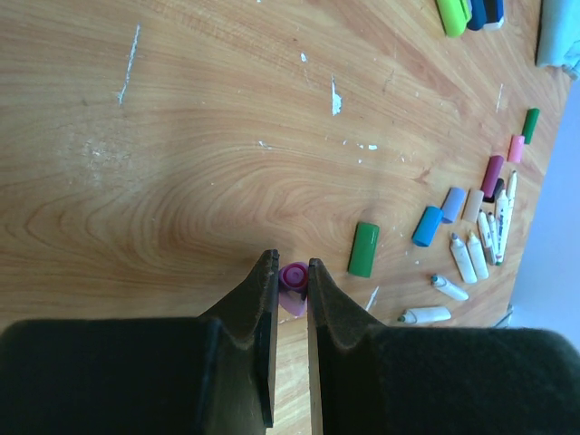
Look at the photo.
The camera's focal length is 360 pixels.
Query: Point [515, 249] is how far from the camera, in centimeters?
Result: Roughly 57.7 cm from the viewpoint.
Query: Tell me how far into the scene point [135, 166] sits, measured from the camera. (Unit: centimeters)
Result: It's about 10.5 cm away.
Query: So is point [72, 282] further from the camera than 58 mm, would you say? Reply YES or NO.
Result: YES
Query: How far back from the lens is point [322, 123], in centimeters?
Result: Roughly 16.0 cm.
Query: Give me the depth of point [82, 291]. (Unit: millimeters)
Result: It's about 102 mm away.
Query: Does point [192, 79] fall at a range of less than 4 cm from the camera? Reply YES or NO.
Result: NO
